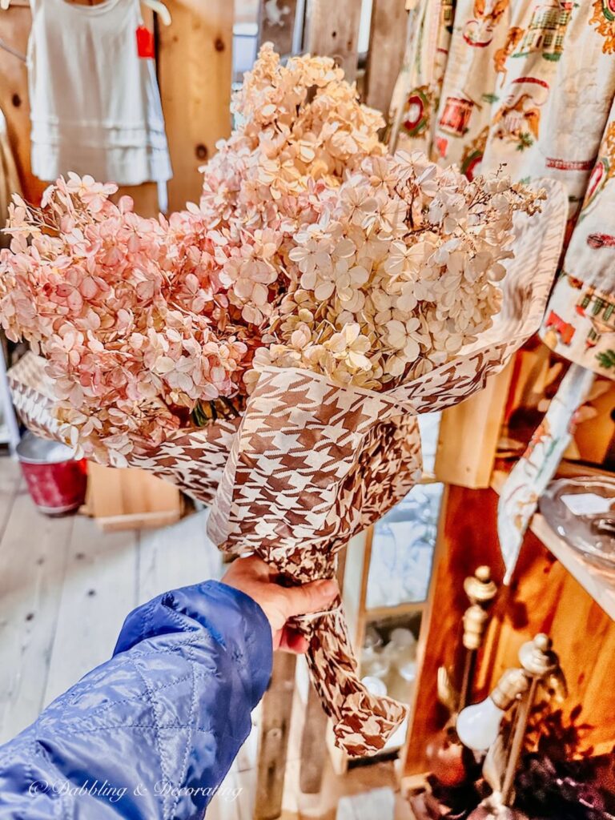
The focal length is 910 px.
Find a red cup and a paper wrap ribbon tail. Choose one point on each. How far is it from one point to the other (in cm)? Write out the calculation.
Red cup: at (53, 475), depth ≈ 218.2 cm
Paper wrap ribbon tail: at (347, 689), depth ≈ 99.6 cm
Offset across the image ≈ 67.1 cm
Depth offset = 218.2 - 99.6 = 118.6 cm
Total distance = √(offset across the image² + depth offset²) = √(67.1² + 118.6²) = 136.3 cm
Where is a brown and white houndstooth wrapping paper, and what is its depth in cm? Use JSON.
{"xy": [329, 466], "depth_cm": 74.7}
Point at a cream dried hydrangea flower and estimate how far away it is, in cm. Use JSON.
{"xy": [395, 272], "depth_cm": 68.7}
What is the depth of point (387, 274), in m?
0.69
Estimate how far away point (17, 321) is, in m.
0.72
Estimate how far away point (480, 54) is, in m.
1.06
